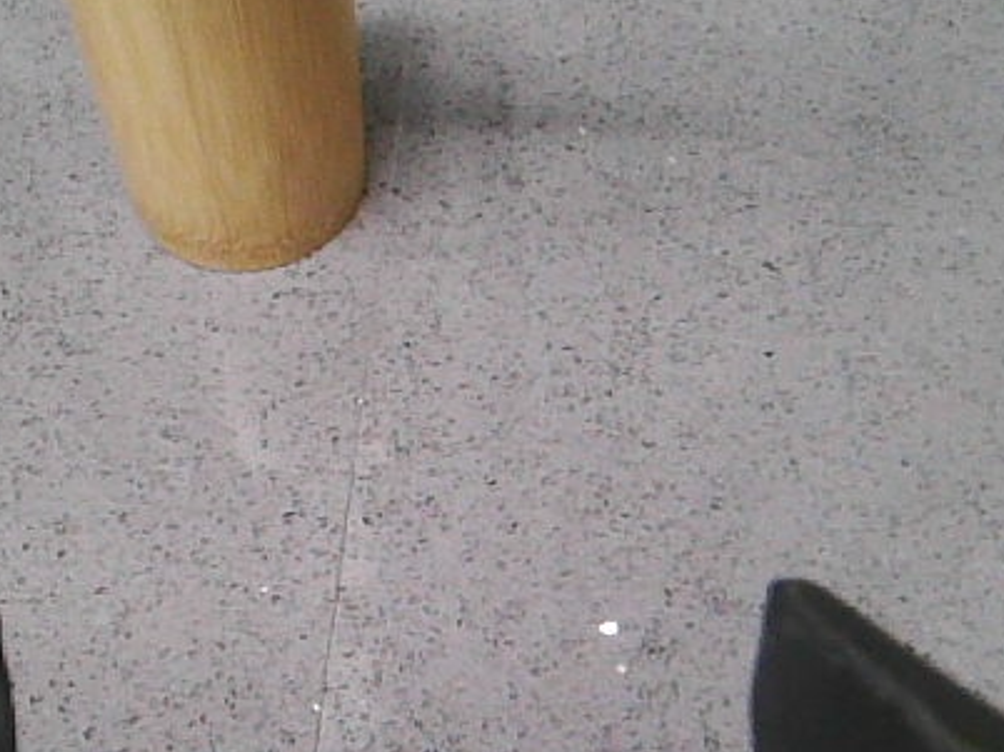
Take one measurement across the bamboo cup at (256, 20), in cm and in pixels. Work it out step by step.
True size ~ 7.5 cm
Edge pixels: (77, 30), (356, 16)
Apparent size = sqrt((356 - 77)**2 + (30 - 16)**2) = 279 px
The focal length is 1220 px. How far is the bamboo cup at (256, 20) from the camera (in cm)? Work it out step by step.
Distance = focal length * true size / apparent size = 1220 * 7.5 / 279 = 32.8 cm
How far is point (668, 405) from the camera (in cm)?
35.6
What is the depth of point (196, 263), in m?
0.394
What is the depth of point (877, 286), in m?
0.377
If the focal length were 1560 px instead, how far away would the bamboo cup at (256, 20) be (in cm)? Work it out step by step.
Distance = focal length * true size / apparent size = 1560 * 7.5 / 279 = 41.9 cm
